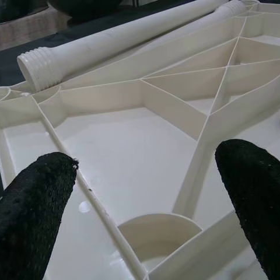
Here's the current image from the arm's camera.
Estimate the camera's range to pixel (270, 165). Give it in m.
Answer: 0.075
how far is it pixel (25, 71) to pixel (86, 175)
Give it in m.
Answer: 0.153
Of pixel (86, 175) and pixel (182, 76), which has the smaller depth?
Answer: pixel (86, 175)
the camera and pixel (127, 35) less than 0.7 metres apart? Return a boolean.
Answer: True
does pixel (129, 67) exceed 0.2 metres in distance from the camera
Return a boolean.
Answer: True
